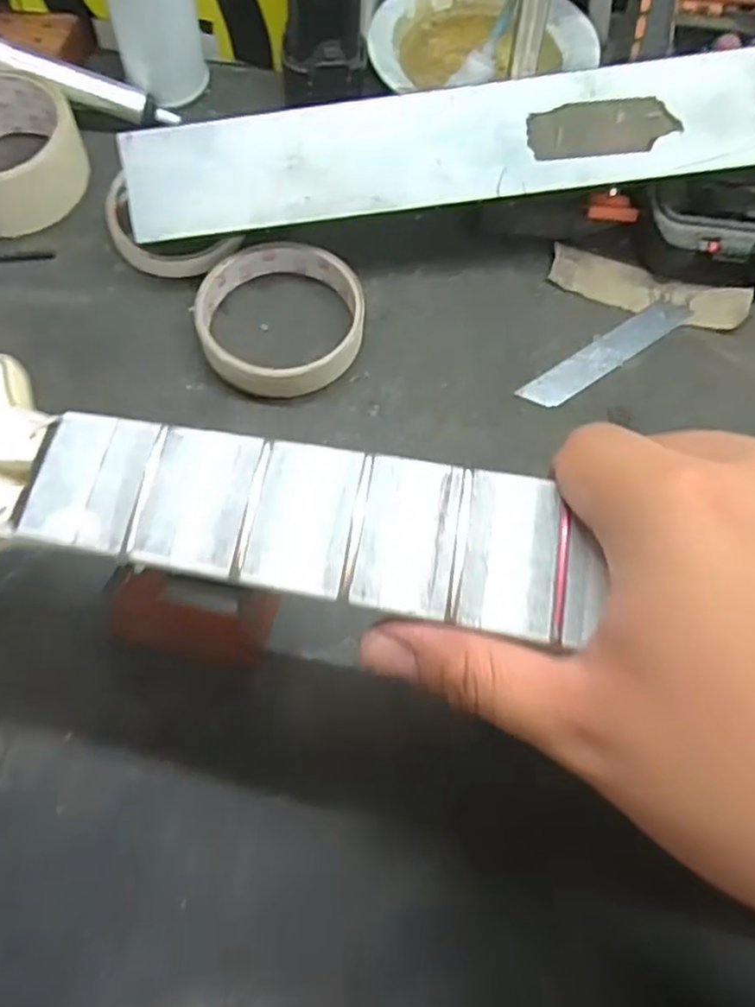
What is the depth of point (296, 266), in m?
0.335
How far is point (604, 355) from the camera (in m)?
0.347
